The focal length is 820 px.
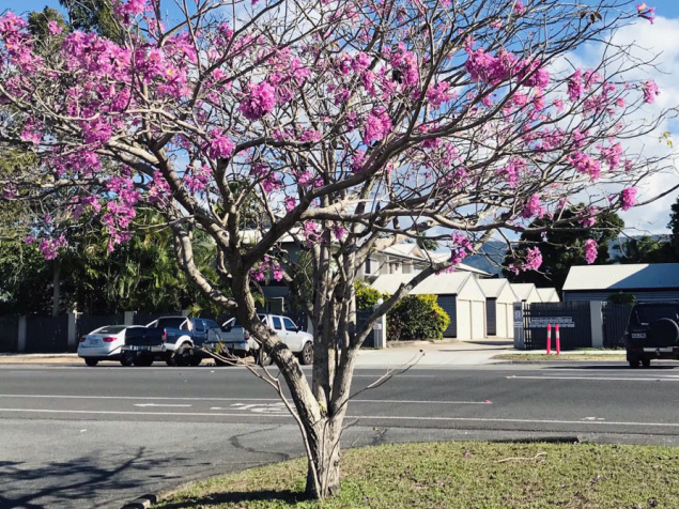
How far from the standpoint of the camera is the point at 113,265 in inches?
1461

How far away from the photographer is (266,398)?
595 inches

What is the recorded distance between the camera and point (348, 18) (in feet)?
22.4

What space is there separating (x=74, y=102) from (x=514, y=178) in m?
3.31

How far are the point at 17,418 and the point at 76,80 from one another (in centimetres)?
843

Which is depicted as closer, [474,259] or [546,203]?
[546,203]

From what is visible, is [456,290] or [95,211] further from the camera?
[456,290]

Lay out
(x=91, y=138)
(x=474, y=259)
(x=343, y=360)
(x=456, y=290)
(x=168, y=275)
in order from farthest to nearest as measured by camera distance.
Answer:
(x=456, y=290) > (x=168, y=275) > (x=474, y=259) > (x=343, y=360) > (x=91, y=138)

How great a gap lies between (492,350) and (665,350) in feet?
39.2

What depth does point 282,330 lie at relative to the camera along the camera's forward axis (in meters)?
26.9

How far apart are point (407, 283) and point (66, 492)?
12.9 ft

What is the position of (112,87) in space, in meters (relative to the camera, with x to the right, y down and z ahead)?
(-1.54, -1.15, 5.71)

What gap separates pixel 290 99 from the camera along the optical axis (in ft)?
22.4

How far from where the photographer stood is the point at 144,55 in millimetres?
5724

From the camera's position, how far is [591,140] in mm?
6091

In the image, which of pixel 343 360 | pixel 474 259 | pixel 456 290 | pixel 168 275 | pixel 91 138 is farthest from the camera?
pixel 456 290

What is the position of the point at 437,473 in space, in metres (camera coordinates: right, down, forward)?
(0.85, 1.88, 7.13)

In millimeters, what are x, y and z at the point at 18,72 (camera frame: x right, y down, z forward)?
(-2420, -1384, 6371)

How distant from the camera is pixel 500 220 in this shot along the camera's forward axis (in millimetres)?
6191

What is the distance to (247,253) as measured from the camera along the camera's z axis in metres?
5.67

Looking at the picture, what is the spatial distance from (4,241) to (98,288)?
22.3 ft

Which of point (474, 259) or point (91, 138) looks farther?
point (474, 259)

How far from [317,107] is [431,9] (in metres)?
1.94
